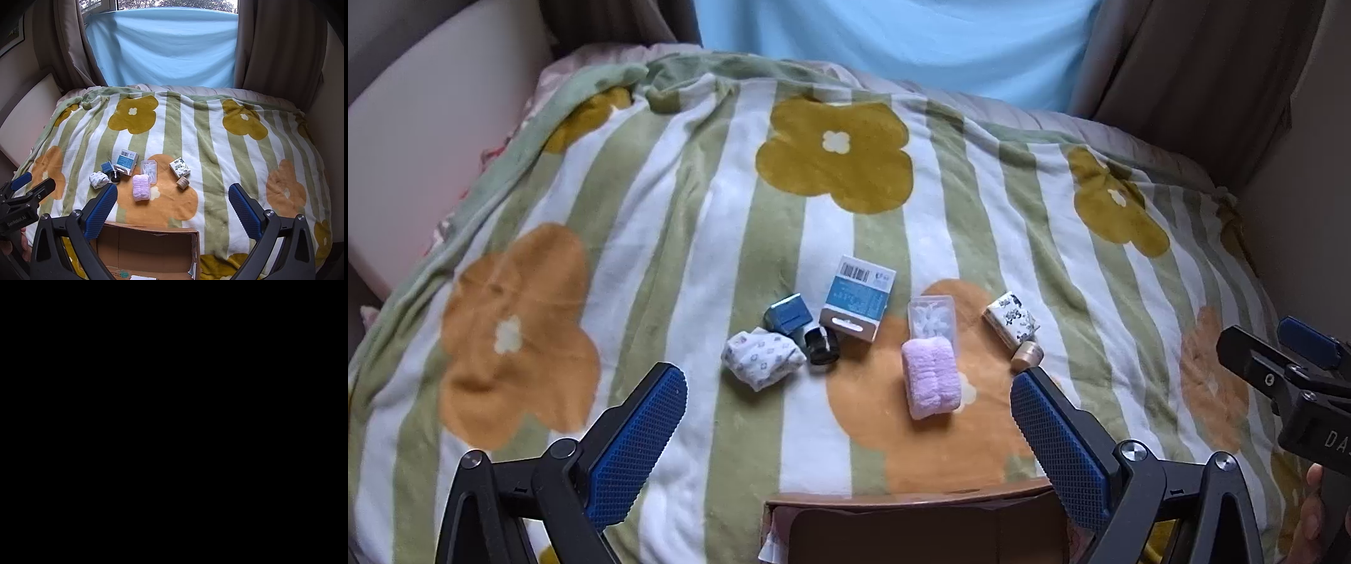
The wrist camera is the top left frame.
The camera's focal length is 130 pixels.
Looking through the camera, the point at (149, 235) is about 30.0 cm away.
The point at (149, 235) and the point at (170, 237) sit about 5.8 cm from each other.
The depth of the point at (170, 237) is 29.4 cm.
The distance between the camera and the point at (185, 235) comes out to 29.5 cm.
